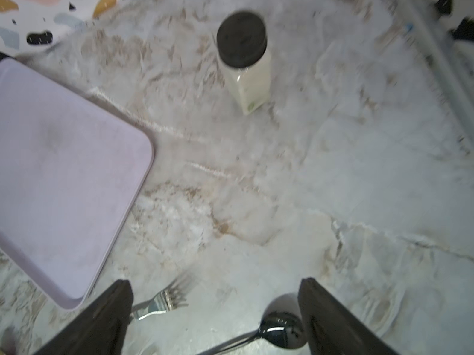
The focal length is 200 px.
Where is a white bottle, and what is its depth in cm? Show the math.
Pixel: (245, 67)
Opposite edges: (221, 66), (270, 58)
Span in the image = √((270 − 221)² + (66 − 58)²) = 50 px
Physical span ≈ 4.6 cm
Distance from the camera = focal length × physical span ÷ span in the image = 200 × 4.6 ÷ 50 = 18.4 cm
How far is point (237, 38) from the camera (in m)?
0.170
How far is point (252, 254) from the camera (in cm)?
25.0
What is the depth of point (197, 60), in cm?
29.4
